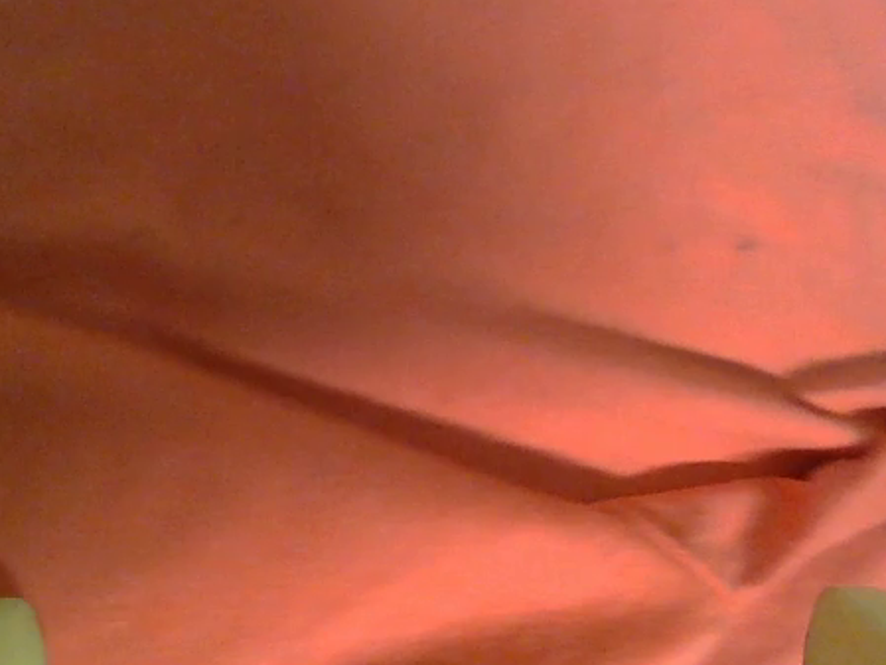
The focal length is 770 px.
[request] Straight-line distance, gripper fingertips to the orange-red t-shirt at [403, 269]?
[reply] Looks like 6.4 centimetres.
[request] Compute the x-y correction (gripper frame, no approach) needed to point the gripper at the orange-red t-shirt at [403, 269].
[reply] The gripper should go 0.3 centimetres to the left and 2.5 centimetres up.
